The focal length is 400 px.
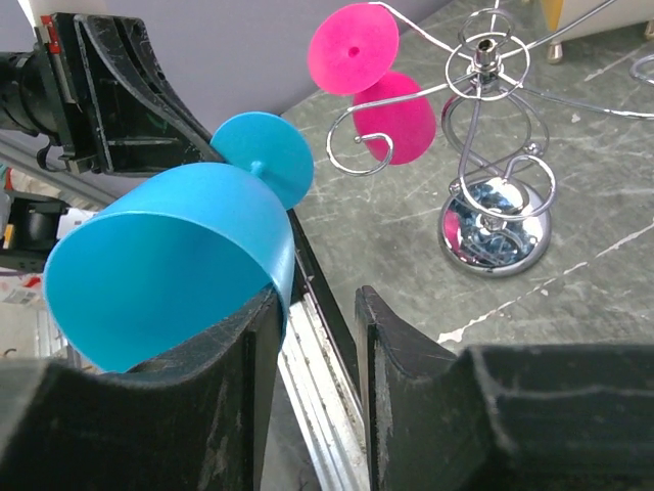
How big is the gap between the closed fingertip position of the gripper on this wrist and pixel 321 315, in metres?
0.47

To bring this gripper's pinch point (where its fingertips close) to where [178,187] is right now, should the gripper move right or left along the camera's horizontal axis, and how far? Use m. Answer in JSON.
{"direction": "left", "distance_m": 0.053}

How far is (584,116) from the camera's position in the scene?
56.5cm

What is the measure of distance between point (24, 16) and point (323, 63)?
0.47 m

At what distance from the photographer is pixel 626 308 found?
0.47 m

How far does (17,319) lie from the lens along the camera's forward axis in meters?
0.87

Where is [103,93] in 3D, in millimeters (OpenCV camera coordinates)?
(-148, -96, 255)

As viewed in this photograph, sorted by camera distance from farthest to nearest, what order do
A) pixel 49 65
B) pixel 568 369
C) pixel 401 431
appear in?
1. pixel 49 65
2. pixel 401 431
3. pixel 568 369

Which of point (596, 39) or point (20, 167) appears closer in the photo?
point (596, 39)

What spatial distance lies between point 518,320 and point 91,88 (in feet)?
1.66

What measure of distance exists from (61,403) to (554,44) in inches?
28.33

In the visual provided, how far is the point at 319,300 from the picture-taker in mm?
624

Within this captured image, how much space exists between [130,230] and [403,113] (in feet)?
0.94

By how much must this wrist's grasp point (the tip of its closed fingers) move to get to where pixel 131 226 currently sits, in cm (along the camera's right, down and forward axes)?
(-7.8, -2.3, 1.0)

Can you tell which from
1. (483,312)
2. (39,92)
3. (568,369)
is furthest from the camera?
(483,312)

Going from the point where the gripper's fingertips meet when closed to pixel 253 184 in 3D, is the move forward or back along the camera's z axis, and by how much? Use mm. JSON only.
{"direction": "forward", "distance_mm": 20}

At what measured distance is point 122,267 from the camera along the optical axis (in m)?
0.16

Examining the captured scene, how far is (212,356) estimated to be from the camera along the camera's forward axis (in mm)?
82

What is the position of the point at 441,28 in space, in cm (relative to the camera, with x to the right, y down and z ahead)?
(19.0, -37.9, 70.5)

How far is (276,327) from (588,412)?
0.397ft

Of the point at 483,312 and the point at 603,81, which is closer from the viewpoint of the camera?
the point at 483,312

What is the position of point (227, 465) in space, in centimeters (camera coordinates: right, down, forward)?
(-2.1, 4.5, 8.0)

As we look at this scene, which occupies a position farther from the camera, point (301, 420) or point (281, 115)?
point (281, 115)

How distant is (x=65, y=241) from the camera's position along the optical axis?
0.13 m

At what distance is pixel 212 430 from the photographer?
2.75 inches

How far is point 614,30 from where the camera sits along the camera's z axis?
0.59 metres

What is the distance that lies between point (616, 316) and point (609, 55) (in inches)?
15.03
